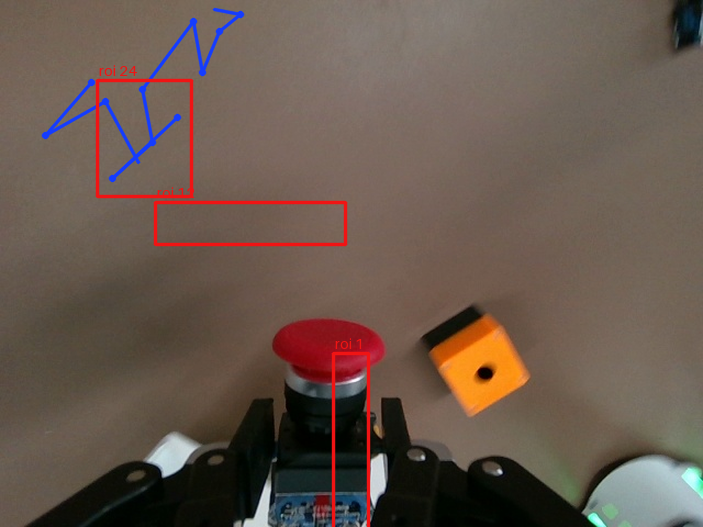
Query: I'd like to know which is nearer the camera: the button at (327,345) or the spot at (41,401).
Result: button at (327,345)
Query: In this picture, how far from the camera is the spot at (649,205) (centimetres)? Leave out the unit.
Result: 47.1
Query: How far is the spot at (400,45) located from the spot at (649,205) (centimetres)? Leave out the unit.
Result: 33.0
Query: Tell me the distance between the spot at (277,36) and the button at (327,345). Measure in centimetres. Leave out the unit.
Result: 32.4
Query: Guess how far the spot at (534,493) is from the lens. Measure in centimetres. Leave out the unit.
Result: 9.7
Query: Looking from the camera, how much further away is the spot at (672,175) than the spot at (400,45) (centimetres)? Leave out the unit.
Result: 8.2
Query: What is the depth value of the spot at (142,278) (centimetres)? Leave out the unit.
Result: 41.5
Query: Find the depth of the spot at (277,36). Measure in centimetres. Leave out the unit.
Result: 36.5
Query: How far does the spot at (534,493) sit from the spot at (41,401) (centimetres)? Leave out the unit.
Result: 51.0
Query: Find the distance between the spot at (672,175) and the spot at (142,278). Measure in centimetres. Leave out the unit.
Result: 57.1
